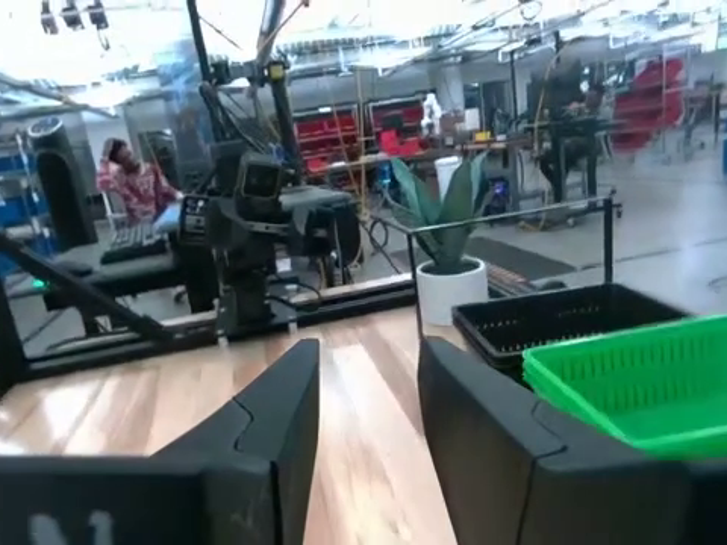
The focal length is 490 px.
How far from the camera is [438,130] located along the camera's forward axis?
424.8 cm

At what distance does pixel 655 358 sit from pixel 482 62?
4.34 meters

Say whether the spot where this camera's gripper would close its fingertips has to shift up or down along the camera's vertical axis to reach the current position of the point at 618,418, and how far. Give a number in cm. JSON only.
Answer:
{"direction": "down", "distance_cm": 8.3}

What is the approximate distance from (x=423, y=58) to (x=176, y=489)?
449.2 cm

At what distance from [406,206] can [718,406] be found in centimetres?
47.7

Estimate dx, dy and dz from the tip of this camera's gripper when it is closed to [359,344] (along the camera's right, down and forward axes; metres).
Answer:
(-0.007, 0.078, 0.552)

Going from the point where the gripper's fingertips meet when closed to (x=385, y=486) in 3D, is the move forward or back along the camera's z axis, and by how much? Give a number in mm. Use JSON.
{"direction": "forward", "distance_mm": 279}

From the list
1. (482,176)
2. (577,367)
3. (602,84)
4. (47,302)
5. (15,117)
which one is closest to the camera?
(577,367)

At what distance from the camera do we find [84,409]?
591 mm

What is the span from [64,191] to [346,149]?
251.1cm

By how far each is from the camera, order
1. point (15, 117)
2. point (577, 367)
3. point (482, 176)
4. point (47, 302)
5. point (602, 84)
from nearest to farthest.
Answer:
point (577, 367) → point (482, 176) → point (47, 302) → point (15, 117) → point (602, 84)

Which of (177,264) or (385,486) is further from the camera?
(177,264)

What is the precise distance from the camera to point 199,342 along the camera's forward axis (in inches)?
29.79

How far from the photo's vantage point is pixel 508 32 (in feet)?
13.80

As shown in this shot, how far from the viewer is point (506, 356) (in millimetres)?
349

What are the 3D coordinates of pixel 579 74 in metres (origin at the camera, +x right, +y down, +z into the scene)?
(1.838, -1.697, 4.364)

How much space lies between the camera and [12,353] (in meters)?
0.69

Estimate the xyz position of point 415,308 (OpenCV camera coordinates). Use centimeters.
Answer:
(7.9, 5.5, 77.1)

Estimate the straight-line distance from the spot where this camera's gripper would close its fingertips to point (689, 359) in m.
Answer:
0.34

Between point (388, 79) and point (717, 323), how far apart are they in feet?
13.41

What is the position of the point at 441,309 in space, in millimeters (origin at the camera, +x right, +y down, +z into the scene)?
(107, 52, 699)

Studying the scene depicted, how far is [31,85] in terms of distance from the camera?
140.61 inches

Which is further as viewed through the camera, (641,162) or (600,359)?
(641,162)

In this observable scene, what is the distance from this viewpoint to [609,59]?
4.38 meters

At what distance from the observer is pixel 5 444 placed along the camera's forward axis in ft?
1.72

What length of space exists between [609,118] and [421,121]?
168.7cm

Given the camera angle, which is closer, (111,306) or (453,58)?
(111,306)
